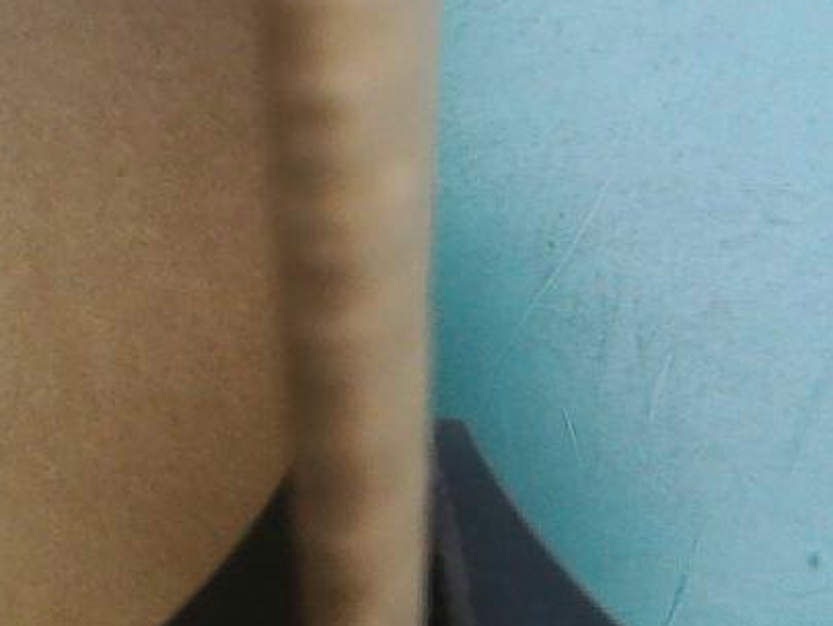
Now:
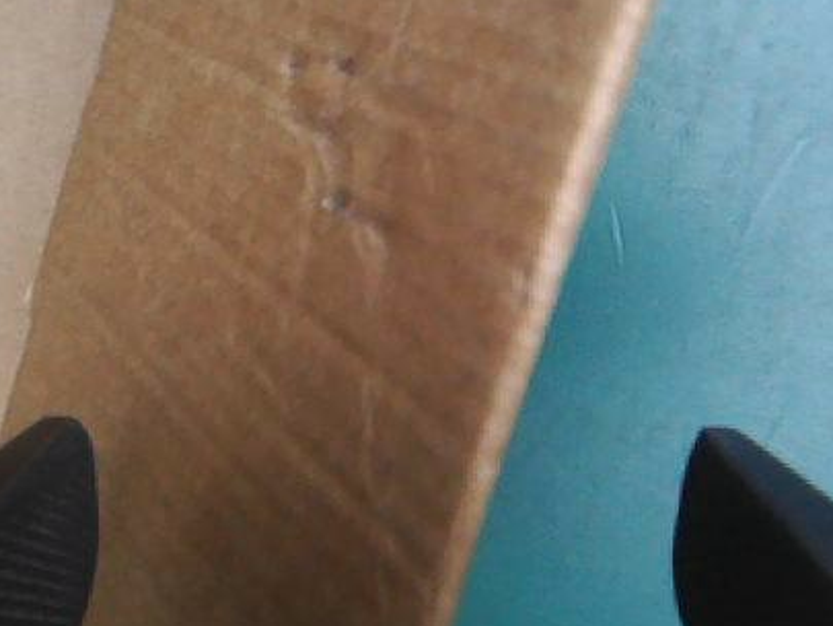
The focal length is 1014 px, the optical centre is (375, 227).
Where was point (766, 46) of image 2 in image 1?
[636, 302]
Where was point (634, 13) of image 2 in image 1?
moved
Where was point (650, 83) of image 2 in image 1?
[573, 331]
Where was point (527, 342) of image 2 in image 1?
moved
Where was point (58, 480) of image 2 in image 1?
on the gripper
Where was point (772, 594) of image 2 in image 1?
on the gripper
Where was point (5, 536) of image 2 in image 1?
on the gripper
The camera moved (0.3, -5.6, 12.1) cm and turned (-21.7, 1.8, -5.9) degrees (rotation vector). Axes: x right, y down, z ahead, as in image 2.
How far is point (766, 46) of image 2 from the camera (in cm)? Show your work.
Match in image 1: (636, 302)
Lens distortion: small
Without the rotation = (636, 302) rotated by (21.7, -1.8, 5.9) degrees = (623, -64)
Disparity in x = 623 - 766 = -143 px
Pixels from centre = 623 - 375 = 248 px
Depth = (focal length × move right - pixels from centre × move ahead) / disparity = (1014 × 0.3 - 248 × 12.1) / (-143) = (304.2 - 3000.8) / (-143) = -2696.6 / (-143) = 18.9 cm
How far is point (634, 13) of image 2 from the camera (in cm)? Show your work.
Match in image 1: it moved, so can't triangulate
Depth by eye ≈ 8.4 cm
